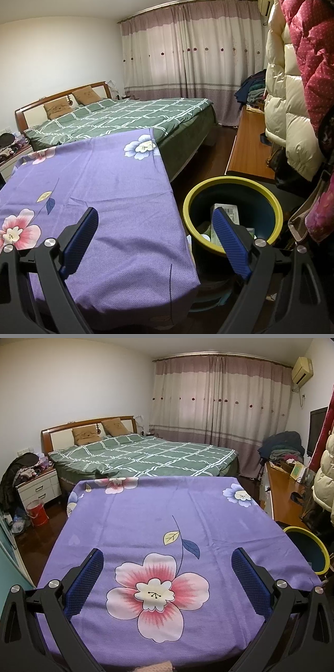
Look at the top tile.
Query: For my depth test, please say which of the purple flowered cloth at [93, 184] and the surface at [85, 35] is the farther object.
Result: The surface at [85, 35]
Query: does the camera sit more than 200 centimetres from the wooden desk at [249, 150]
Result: Nope
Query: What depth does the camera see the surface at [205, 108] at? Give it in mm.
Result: 1854 millimetres
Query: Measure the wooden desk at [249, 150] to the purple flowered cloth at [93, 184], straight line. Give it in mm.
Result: 788 millimetres
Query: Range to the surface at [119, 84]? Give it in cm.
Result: 322.6 centimetres
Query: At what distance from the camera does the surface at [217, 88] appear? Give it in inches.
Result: 102.2 inches
